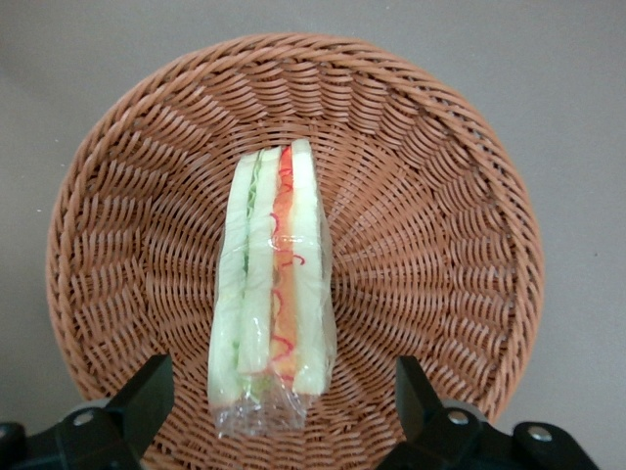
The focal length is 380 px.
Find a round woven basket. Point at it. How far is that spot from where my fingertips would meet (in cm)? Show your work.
Where the fingertips would meet: pixel (287, 361), depth ~ 16.3 cm
Round woven basket: pixel (437, 268), depth ~ 26.0 cm
Forward = object depth - fingertip depth = 26.0 - 16.3 = 9.7 cm
Right of the fingertips ~ 9.6 cm
Down from the fingertips ~ -3.3 cm
Straight-line distance = sqrt(forward**2 + right**2 + down**2) = sqrt(9.7**2 + 9.6**2 + (-3.3)**2) = 14.0 cm
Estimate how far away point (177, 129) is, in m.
0.23
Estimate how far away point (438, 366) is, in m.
0.26
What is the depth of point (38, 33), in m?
0.26
